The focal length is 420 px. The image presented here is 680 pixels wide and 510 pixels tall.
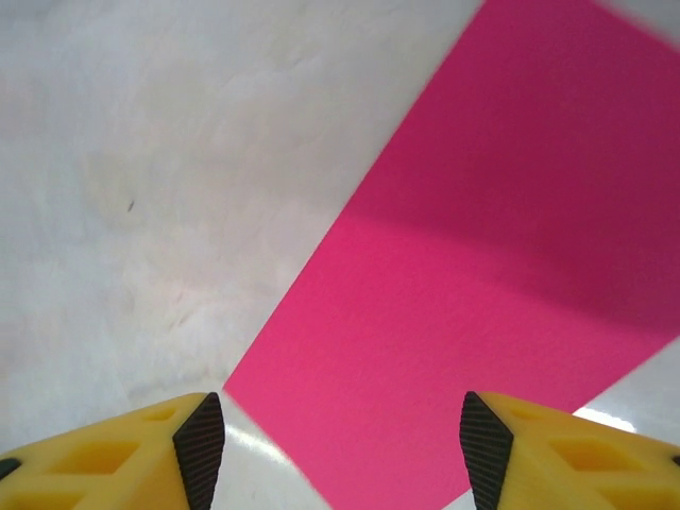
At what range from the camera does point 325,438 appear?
16.9 cm

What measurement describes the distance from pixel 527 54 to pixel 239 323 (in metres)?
0.14

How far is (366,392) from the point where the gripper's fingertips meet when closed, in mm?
66

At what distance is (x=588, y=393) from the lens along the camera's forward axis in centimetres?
12.2

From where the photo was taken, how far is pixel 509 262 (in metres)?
0.12

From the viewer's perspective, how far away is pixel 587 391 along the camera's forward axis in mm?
122

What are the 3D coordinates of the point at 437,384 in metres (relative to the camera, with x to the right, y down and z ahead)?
(0.035, 0.044, 0.143)

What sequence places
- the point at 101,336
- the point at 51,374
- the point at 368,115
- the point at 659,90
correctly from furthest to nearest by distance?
the point at 51,374
the point at 101,336
the point at 368,115
the point at 659,90

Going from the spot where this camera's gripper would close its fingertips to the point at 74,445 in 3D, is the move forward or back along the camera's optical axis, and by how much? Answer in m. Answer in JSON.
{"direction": "back", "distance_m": 0.025}

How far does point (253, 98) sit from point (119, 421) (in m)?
0.11

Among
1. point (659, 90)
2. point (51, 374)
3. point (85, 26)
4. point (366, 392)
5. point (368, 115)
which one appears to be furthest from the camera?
point (51, 374)

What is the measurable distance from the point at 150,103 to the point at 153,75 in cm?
1.1

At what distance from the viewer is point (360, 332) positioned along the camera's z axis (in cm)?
15.1

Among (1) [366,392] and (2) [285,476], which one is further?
(2) [285,476]

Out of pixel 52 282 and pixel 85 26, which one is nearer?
pixel 85 26

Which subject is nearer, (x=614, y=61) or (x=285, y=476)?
(x=614, y=61)

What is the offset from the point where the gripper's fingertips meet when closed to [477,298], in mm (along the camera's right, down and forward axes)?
(43, -22, 37)

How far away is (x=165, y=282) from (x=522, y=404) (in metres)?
0.16

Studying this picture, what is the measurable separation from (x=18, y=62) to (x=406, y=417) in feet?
0.79

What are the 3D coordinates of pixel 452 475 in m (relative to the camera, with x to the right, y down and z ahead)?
(0.042, 0.078, 0.148)

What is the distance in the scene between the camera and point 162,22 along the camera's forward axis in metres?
0.16

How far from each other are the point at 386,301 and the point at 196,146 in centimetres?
9.6

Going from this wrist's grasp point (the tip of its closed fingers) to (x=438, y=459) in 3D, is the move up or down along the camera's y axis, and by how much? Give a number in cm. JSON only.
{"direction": "down", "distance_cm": 3.8}

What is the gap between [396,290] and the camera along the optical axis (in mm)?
141

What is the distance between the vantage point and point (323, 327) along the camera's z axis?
15.8 cm

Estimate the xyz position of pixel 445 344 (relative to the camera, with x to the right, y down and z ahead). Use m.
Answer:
(0.037, 0.029, 0.138)

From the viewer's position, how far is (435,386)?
14.3 centimetres
